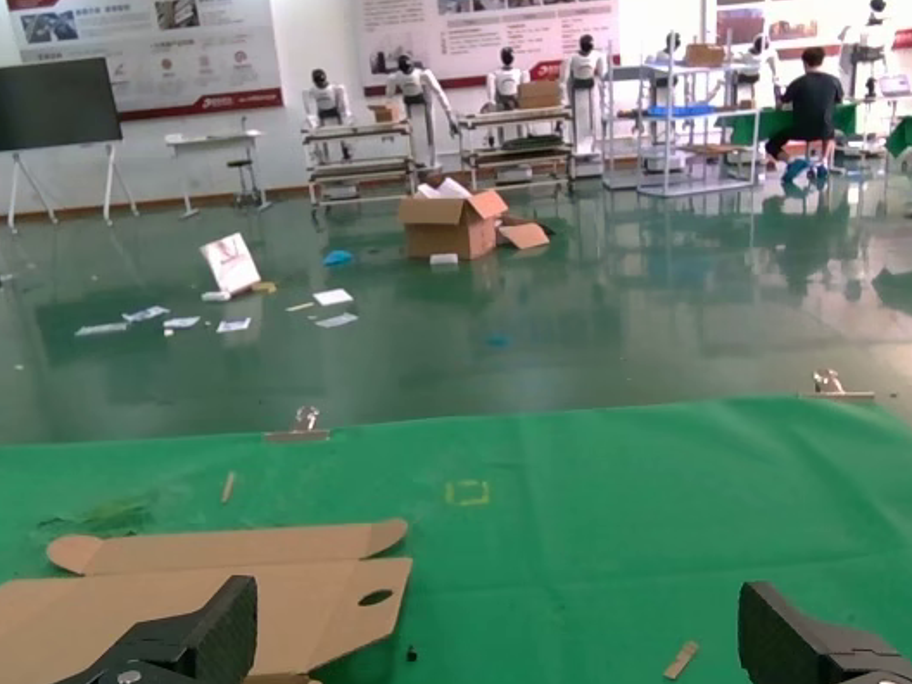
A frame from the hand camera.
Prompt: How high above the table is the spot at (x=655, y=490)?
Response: 0.0 cm.

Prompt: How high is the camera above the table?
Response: 34.9 cm.

